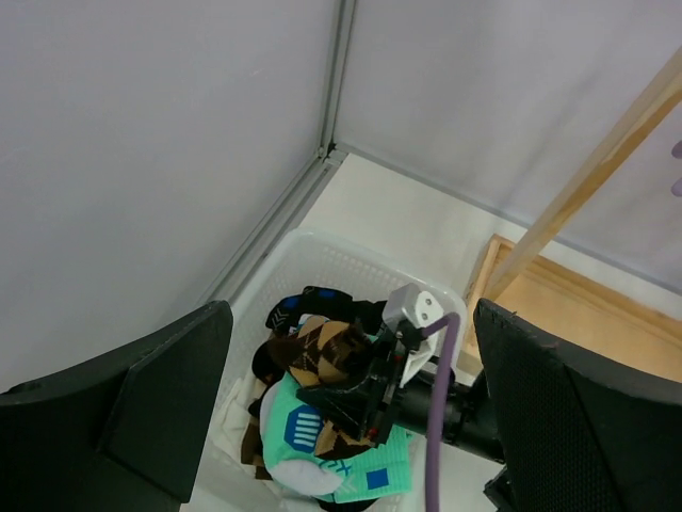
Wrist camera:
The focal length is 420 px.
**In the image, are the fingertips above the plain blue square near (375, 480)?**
Yes.

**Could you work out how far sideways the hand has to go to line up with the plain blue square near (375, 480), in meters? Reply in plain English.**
In the left-right direction, the plain blue square near (375, 480) is displaced from the claw by 0.03 meters to the right.

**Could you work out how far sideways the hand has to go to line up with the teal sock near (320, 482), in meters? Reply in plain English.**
In the left-right direction, the teal sock near (320, 482) is displaced from the claw by 0.03 meters to the left.

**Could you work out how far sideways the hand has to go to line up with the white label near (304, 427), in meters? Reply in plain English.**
In the left-right direction, the white label near (304, 427) is displaced from the claw by 0.05 meters to the left.

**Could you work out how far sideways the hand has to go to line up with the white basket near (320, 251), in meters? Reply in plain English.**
In the left-right direction, the white basket near (320, 251) is displaced from the claw by 0.04 meters to the left.

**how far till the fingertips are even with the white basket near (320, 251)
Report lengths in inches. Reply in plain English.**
The fingertips would draw even with the white basket near (320, 251) after a forward move of 12 inches.

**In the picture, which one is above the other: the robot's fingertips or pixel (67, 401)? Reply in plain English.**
The robot's fingertips appear above pixel (67, 401) in the picture.

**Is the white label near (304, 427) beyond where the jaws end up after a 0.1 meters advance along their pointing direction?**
No

